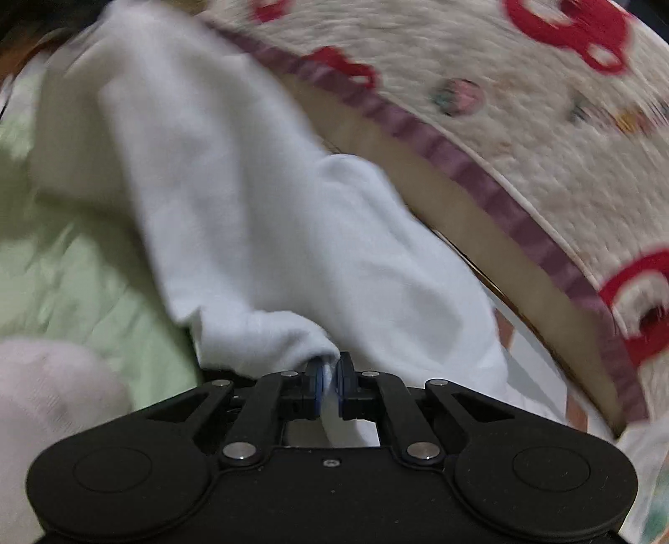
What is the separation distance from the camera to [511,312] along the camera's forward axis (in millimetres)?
422

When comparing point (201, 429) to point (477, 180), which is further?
point (477, 180)

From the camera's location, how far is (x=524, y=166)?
332 millimetres

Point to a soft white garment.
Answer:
(259,201)

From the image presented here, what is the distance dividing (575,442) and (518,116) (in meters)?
0.42

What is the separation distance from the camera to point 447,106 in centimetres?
36.5

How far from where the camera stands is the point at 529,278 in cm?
38.3

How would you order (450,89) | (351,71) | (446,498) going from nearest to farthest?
(446,498)
(450,89)
(351,71)

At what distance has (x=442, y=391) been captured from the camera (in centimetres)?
8.5

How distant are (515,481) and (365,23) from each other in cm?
57.8

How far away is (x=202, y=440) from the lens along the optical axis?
61 millimetres

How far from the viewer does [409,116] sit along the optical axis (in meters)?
0.41

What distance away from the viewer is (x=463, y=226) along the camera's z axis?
1.395 feet

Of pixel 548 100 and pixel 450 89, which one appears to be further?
pixel 450 89

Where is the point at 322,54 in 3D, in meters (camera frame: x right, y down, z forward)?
(-0.013, -0.419, 0.439)

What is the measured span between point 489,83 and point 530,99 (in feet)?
0.20

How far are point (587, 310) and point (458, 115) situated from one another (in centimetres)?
33.3

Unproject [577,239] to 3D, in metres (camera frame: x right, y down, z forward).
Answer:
(0.331, -0.068, 0.316)
